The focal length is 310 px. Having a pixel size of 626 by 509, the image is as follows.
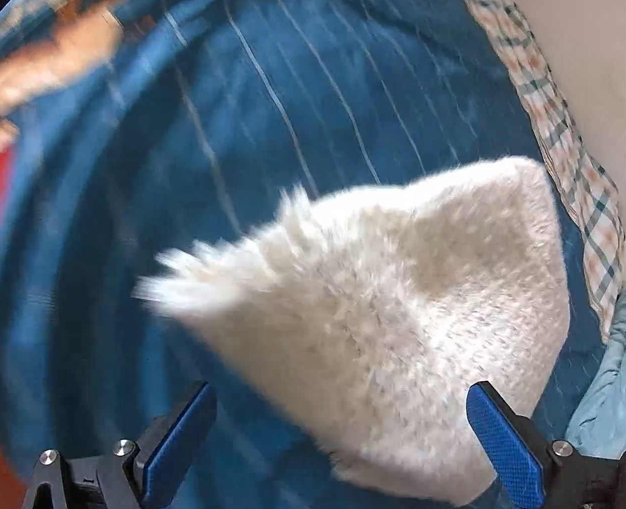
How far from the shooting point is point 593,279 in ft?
1.783

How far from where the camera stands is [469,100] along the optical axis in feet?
1.266

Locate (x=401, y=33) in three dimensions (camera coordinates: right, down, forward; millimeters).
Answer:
(111, -310, 329)

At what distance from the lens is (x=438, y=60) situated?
360 mm

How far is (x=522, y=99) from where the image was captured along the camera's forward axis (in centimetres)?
51.1

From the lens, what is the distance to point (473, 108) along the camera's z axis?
1.266ft

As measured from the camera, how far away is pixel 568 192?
1.821 feet

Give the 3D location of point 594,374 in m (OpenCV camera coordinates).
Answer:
(0.690, 0.270, 0.467)

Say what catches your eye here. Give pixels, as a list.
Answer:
- checked cloth (560, 128)
- blue bedspread (247, 128)
- pale wall (610, 29)
- white fluffy garment (386, 314)

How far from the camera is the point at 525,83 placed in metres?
0.548

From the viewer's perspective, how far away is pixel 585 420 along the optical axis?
0.386m
